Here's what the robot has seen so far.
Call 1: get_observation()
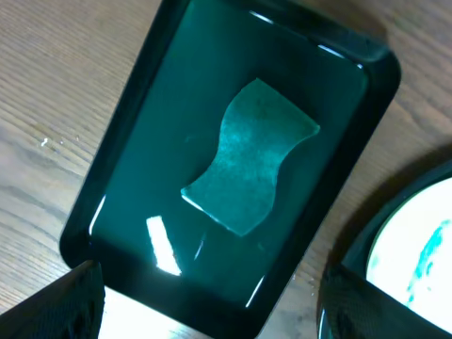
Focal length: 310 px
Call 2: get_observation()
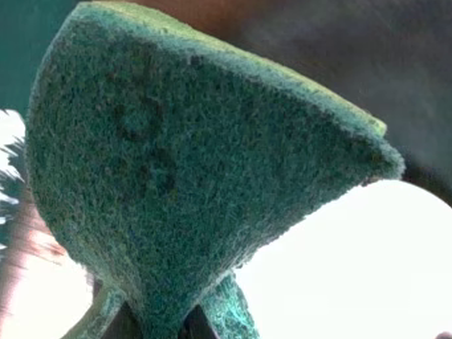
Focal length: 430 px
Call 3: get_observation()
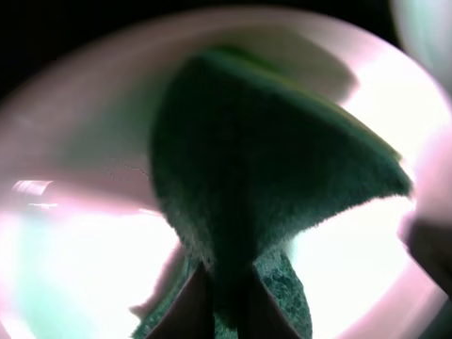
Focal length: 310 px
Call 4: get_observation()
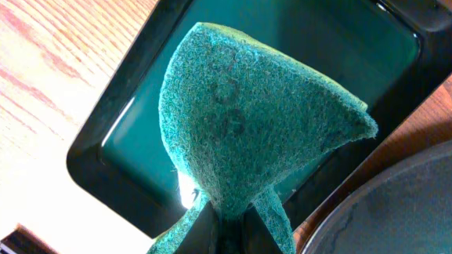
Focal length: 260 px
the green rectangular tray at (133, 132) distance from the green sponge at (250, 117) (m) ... 0.190
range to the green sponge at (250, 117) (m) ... 0.079
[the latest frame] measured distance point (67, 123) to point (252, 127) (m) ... 0.240
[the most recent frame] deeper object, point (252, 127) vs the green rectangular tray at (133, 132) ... green rectangular tray at (133, 132)
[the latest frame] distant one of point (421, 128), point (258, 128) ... point (421, 128)
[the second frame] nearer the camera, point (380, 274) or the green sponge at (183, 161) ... green sponge at (183, 161)
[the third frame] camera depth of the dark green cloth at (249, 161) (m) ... 0.109
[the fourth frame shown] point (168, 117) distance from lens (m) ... 0.087
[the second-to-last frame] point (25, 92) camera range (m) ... 0.082
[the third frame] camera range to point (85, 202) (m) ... 0.101
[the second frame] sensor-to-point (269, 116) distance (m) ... 0.079
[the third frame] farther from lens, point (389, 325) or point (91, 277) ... point (389, 325)
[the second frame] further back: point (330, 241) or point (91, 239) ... point (330, 241)
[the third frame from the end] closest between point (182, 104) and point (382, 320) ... point (182, 104)
